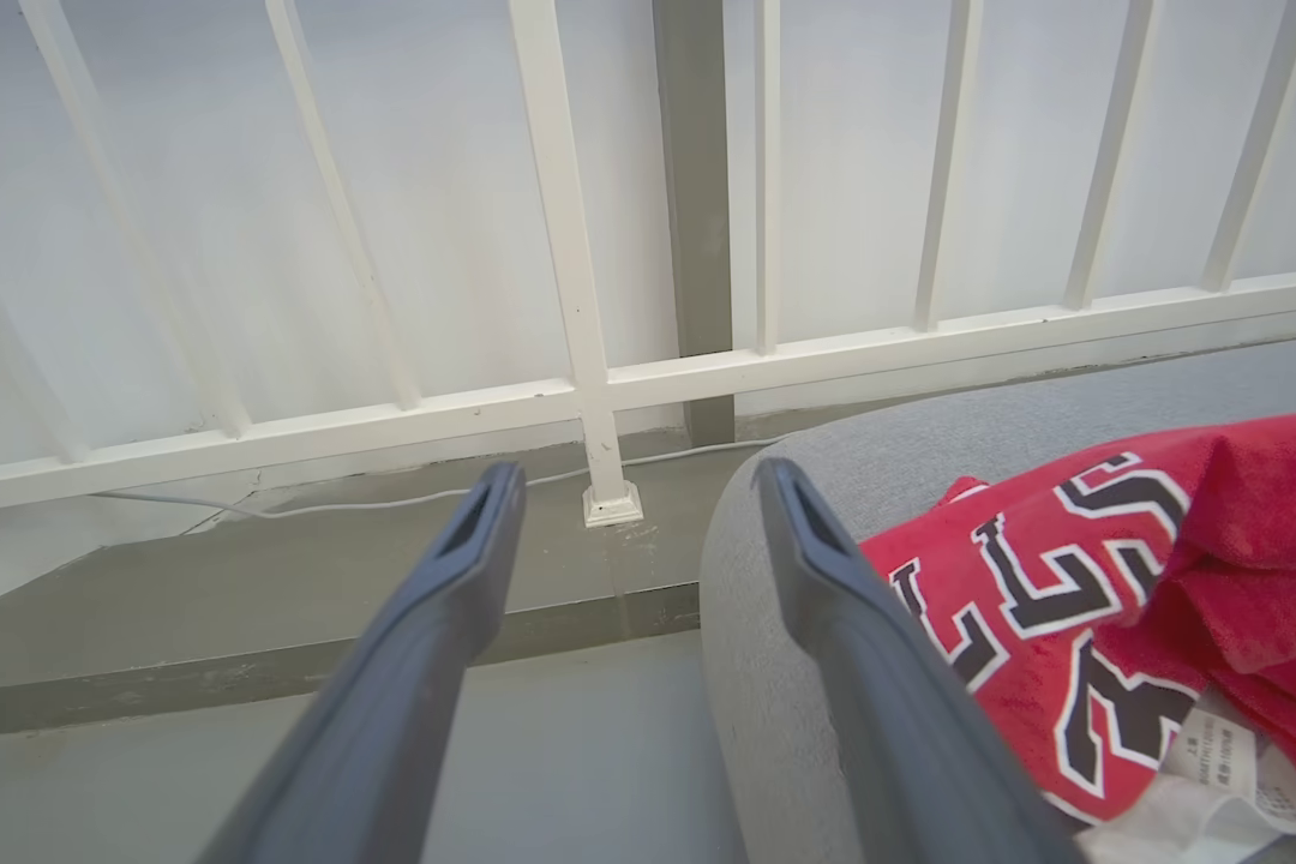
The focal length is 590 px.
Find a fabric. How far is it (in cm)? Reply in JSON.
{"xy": [1230, 514], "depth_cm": 13.5}
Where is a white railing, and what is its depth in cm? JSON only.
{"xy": [597, 391], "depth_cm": 66.1}
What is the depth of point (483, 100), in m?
0.731
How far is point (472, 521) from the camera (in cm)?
9.3
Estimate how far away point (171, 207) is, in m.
0.753
